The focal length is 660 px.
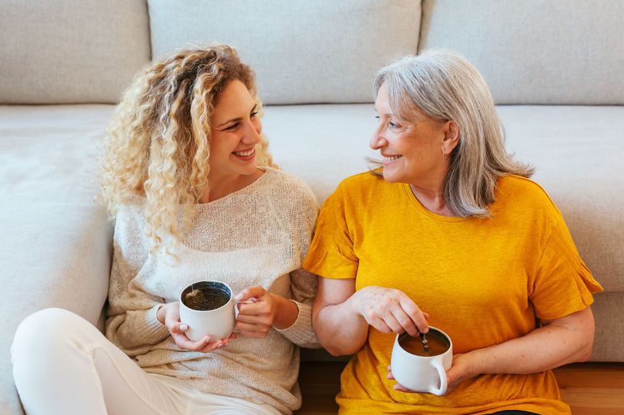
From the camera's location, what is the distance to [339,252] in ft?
4.58

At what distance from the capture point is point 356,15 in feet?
7.25

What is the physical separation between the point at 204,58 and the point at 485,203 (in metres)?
0.65

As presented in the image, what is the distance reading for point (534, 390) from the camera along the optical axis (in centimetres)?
135

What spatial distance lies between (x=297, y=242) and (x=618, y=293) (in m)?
0.87

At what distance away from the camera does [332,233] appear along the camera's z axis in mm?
1407

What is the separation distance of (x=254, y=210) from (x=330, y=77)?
93 centimetres

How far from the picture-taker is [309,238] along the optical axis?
147cm

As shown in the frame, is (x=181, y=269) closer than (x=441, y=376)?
No

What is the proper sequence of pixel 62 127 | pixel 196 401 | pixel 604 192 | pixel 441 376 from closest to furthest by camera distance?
pixel 441 376
pixel 196 401
pixel 604 192
pixel 62 127

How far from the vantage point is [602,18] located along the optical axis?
219cm

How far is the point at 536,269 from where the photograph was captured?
129cm

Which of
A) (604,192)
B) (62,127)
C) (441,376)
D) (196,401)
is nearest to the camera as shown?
(441,376)

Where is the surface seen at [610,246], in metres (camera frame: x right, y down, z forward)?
(0.72, 0.09, 1.59)

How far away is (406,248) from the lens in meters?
1.33

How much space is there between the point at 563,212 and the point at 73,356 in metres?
1.15

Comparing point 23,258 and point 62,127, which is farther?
point 62,127

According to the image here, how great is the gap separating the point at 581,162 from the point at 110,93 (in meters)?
1.55

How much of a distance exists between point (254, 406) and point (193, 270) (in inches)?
12.4

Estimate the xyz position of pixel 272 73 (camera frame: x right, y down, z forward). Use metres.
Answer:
(-0.13, -0.46, 2.25)

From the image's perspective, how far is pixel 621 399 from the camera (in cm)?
178

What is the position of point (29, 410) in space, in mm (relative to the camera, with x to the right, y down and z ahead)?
(-481, 346, 1128)

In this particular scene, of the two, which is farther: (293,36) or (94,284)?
(293,36)
